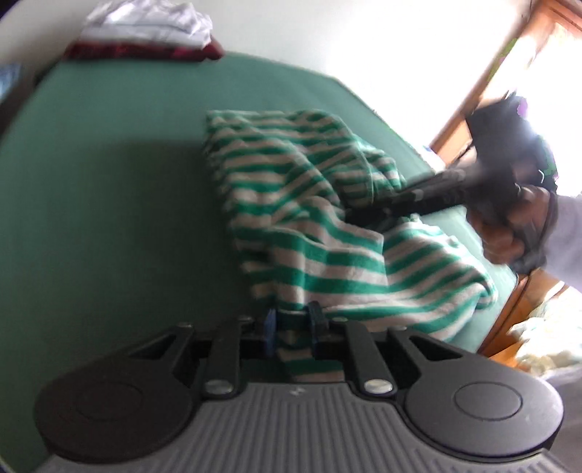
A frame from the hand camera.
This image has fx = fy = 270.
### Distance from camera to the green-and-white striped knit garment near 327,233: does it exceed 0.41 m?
no

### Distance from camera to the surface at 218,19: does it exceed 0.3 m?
yes

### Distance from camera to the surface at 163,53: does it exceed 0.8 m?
no

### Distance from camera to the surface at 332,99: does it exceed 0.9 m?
no

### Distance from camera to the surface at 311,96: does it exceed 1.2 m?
no

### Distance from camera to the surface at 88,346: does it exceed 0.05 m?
yes

